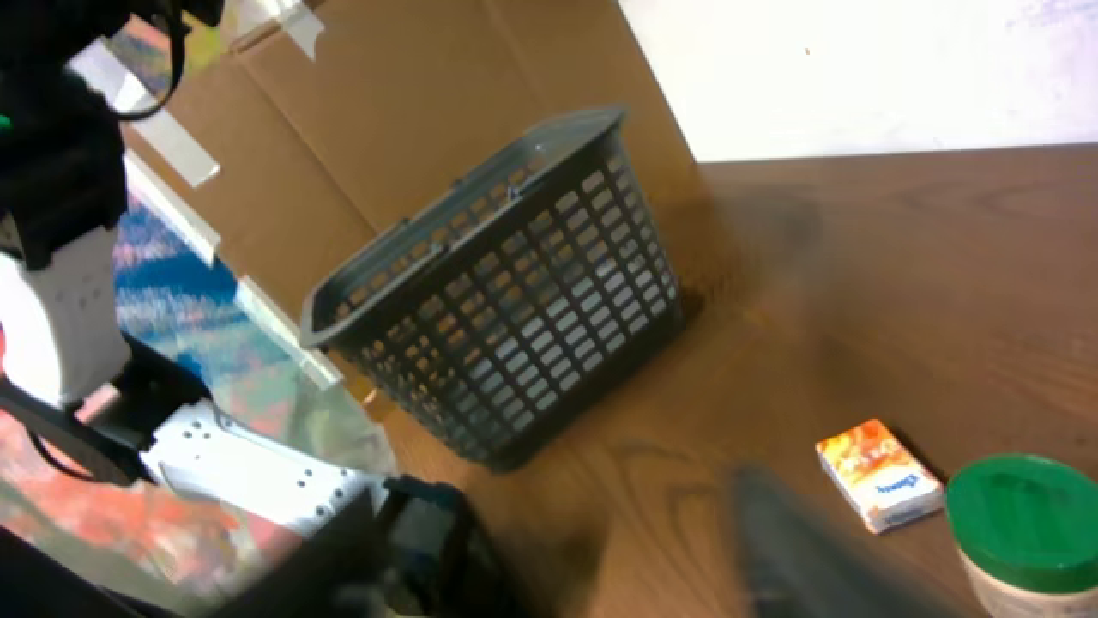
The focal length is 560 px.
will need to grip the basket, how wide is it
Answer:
About 35.1cm, judging by the image.
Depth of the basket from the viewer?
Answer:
I'd say 59.6cm.
